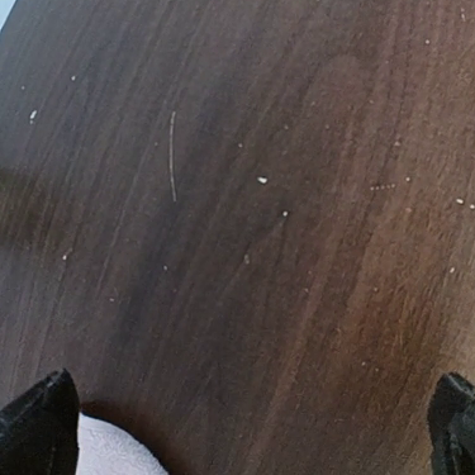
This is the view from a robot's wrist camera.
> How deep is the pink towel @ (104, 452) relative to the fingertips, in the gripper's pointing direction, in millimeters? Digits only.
50
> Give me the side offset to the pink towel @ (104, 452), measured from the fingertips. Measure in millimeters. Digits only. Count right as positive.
-80
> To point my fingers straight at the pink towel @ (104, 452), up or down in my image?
down
